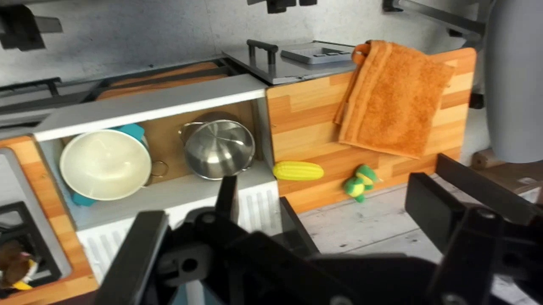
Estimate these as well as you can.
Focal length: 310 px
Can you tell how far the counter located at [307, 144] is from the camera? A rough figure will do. I'd say 0.53m.
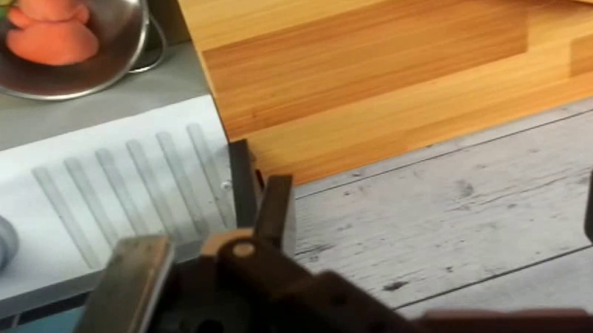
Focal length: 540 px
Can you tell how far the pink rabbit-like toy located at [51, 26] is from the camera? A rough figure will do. I'd say 0.35m.
